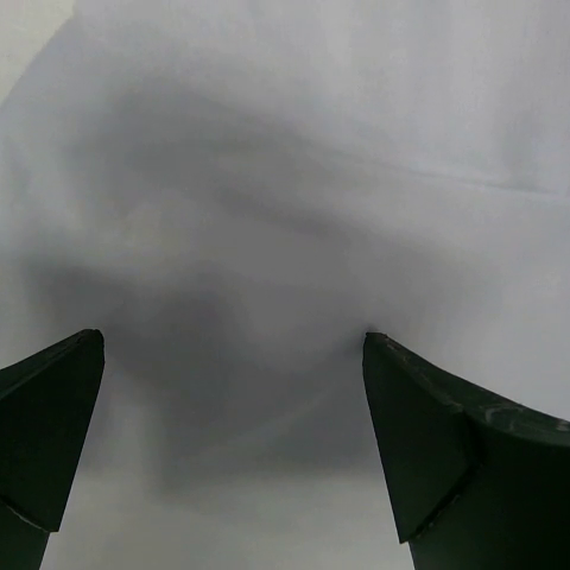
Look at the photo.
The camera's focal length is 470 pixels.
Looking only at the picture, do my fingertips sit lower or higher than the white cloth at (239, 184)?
Lower

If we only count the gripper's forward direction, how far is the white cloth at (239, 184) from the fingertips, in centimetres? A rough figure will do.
About 3 cm

